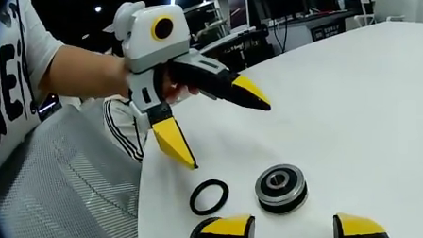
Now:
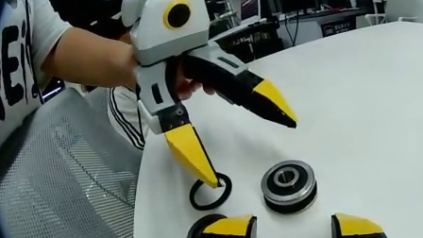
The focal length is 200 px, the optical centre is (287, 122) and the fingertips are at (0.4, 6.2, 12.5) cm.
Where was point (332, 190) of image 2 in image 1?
[324, 190]
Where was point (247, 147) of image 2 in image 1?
[235, 150]
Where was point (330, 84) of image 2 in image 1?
[319, 89]
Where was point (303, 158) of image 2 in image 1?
[292, 161]
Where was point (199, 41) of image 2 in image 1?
[182, 49]
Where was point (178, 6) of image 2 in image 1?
[163, 20]
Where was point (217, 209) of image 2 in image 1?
[216, 213]
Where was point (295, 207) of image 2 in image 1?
[287, 207]
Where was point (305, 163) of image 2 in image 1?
[295, 166]
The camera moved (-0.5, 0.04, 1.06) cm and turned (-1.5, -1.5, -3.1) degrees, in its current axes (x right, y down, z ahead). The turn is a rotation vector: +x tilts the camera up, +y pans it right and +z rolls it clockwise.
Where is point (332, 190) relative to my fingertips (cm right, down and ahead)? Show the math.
In image 1: (324, 190)
Lens distortion: small
With the camera's turn undone = (324, 190) rotated by (1.5, 1.5, 3.1) degrees = (326, 187)
Parallax in x = 326 - 332 = -6 px, too small to triangulate
Estimated depth ≈ 14.6 cm
Right of the camera ≈ 3.5 cm
Down from the camera ≈ 5.3 cm
Offset = (right, down, depth) - fingertips = (3.5, 5.3, 14.6) - (0.4, 6.2, 12.5) = (3.1, -0.9, 2.1) cm
Between the fingers? no
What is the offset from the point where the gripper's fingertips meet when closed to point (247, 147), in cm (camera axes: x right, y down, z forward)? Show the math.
In image 1: (235, 150)
Lens distortion: small
With the camera's turn undone = (235, 150) rotated by (1.5, 1.5, 3.1) degrees = (239, 142)
Parallax in x = 239 - 247 = -8 px, too small to triangulate
Estimated depth ≈ 22.2 cm
Right of the camera = (x - centre x) * depth / focal length = (247 - 287) * 22.2 / 200 = -4.4 cm
Down from the camera = (y - centre y) * depth / focal length = (147 - 122) * 22.2 / 200 = 2.8 cm
Offset = (right, down, depth) - fingertips = (-4.4, 2.8, 22.2) - (0.4, 6.2, 12.5) = (-4.8, -3.4, 9.7) cm
Between the fingers? no
